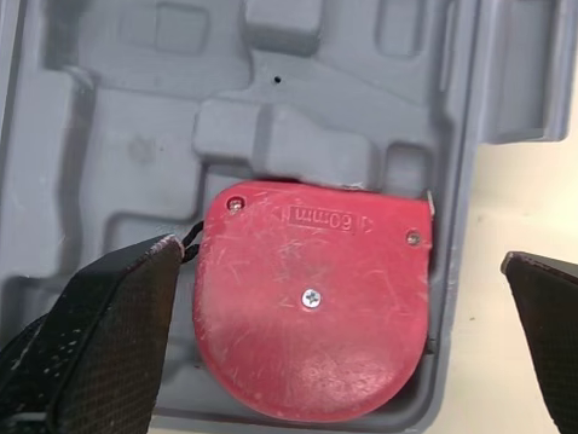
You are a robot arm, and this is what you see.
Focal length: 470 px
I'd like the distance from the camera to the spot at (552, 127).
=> 4.1 in
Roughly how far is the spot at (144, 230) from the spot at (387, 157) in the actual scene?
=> 2.7 in
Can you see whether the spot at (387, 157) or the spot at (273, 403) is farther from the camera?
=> the spot at (387, 157)
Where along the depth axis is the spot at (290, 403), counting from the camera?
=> 4.2 in
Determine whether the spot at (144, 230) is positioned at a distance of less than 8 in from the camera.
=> yes
